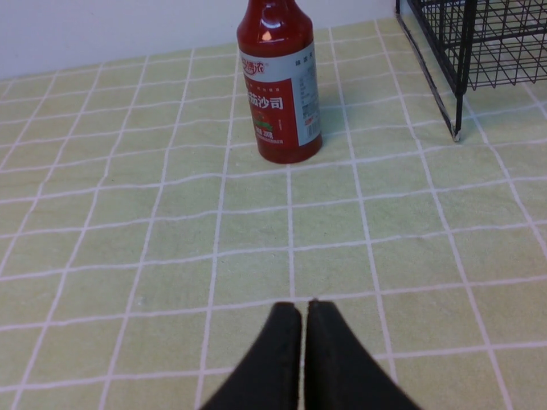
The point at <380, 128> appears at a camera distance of 40 centimeters.
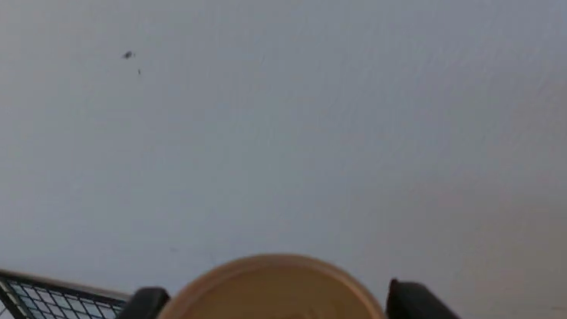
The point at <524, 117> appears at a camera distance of 22 centimeters.
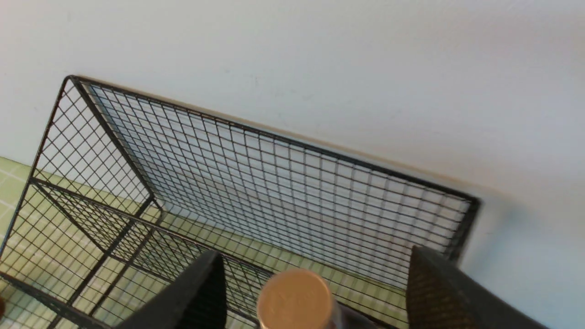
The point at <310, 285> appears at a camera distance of 18 centimeters.
